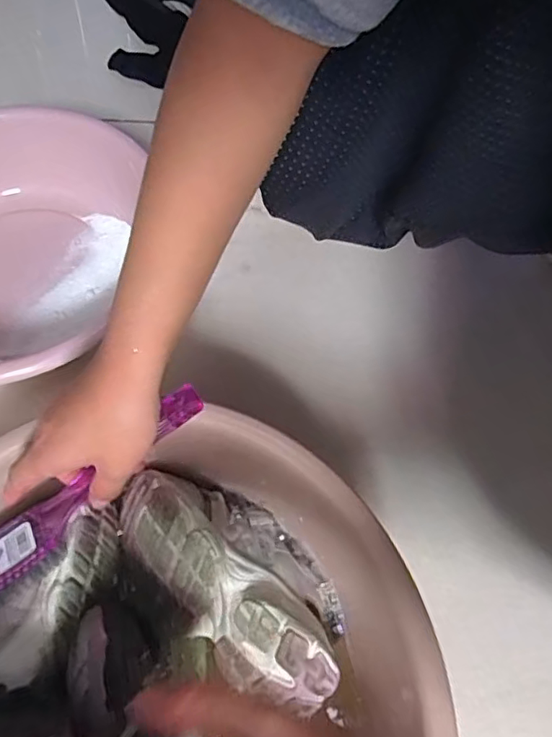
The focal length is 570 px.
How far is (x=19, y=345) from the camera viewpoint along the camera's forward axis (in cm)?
58.1

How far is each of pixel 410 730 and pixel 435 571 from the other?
0.474 feet

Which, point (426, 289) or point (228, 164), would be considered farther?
point (426, 289)

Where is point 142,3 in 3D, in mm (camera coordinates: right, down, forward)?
(-211, -581, 825)

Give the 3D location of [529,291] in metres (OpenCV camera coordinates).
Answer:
(0.266, -0.086, 0.628)

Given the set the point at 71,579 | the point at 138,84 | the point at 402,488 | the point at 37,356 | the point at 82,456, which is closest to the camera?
the point at 82,456

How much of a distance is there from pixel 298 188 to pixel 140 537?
0.30 metres

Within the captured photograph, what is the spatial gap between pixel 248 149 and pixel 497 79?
160 millimetres

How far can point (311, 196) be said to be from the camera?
1.538 ft

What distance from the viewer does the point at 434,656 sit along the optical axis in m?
0.39

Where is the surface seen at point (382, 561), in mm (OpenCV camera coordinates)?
(69, 124, 416)

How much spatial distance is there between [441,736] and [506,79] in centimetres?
37.6

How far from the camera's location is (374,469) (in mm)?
578

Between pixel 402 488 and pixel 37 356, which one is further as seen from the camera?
pixel 402 488

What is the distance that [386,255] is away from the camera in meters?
0.66

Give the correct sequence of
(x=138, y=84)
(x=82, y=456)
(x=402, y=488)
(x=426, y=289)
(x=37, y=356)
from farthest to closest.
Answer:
1. (x=138, y=84)
2. (x=426, y=289)
3. (x=402, y=488)
4. (x=37, y=356)
5. (x=82, y=456)

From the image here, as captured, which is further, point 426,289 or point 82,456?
point 426,289

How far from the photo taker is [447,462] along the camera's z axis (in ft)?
1.92

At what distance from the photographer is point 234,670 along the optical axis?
0.45 metres

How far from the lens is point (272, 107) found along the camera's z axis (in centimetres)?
29.9

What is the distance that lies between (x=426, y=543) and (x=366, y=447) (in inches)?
3.78

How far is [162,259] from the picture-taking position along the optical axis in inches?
12.26

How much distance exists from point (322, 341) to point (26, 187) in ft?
1.28
